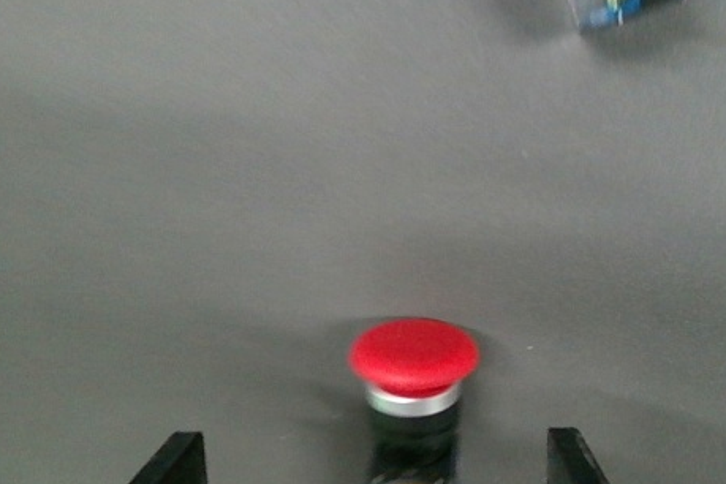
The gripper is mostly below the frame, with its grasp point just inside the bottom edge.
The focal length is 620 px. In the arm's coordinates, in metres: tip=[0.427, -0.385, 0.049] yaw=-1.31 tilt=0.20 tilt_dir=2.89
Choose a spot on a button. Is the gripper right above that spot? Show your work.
Button: pixel (415, 432)
Spot straight below the gripper: (393, 418)
Error right in the picture ≈ 0.007 m
Error up in the picture ≈ -0.005 m
Picture right, in the arm's axes = (cos(yaw), sin(yaw)) = (cos(-1.31), sin(-1.31)) = (0.258, -0.966)
Picture up, in the arm's axes = (-sin(yaw), cos(yaw)) = (0.966, 0.258)
Move = error right · picture right + error up · picture up = 0.007 · (0.258, -0.966) + (-0.005) · (0.966, 0.258) = (-0.003, -0.008) m
Target = tip + move = (0.427, -0.385) + (-0.003, -0.008) = (0.424, -0.393) m
Distance to move = √((-0.003)² + (-0.008)²) = 0.009 m
Lined up (within 0.02 m)? 0.009 < 0.02, so yes
